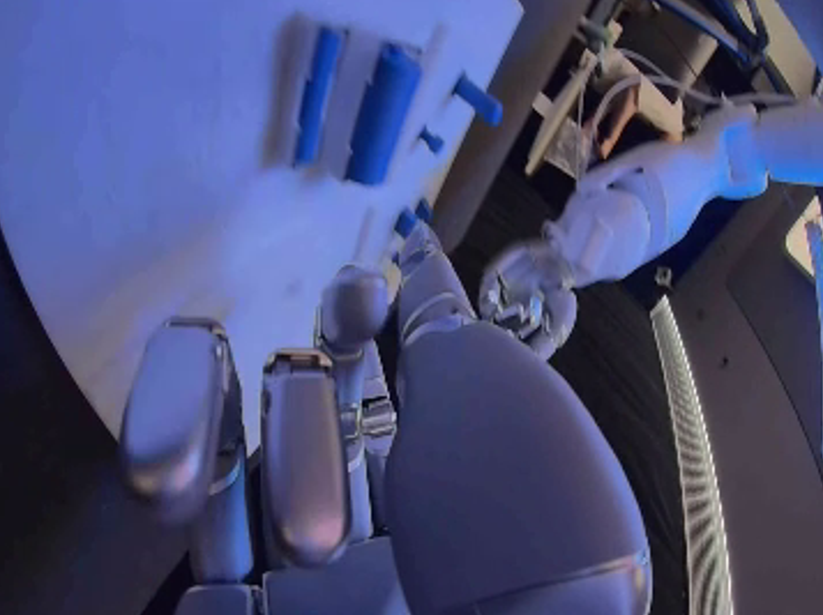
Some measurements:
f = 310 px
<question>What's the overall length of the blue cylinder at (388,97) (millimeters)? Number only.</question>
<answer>60</answer>
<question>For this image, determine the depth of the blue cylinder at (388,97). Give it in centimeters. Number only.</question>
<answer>13.1</answer>
